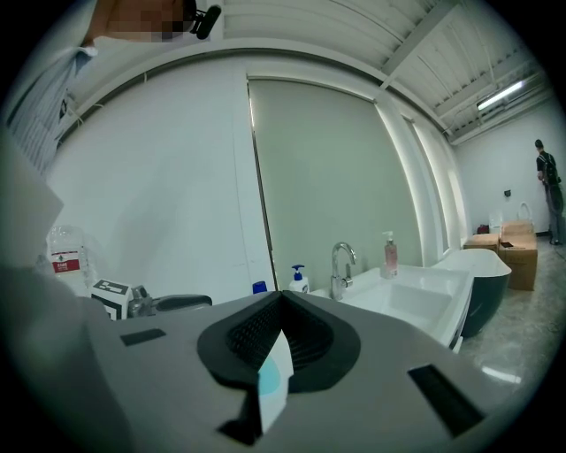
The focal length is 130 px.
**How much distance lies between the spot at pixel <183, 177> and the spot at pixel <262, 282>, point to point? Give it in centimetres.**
~58.6 cm

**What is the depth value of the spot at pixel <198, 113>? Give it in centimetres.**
~56.0 cm

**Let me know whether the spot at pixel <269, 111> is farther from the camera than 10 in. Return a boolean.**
true

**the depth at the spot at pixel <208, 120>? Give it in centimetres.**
~56.6 cm

